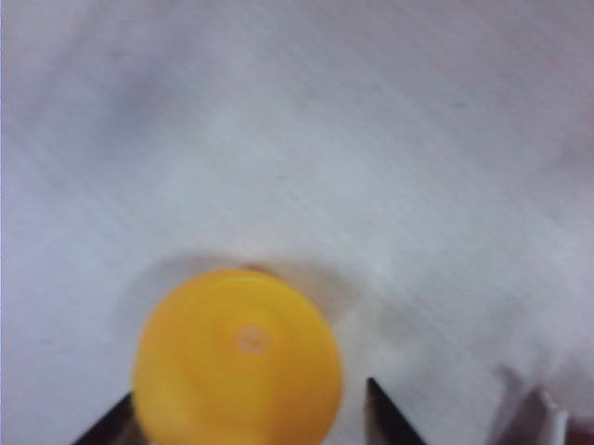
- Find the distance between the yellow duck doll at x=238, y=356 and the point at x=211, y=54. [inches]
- Close to 3.0 in.
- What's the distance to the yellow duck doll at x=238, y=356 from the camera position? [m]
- Around 0.089 m.
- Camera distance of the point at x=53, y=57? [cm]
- It's roughly 11.7 cm from the lens.
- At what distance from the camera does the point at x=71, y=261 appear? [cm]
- 12.4 cm, roughly.
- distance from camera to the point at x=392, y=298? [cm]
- Looks like 11.5 cm.
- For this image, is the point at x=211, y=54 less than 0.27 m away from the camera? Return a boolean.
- true
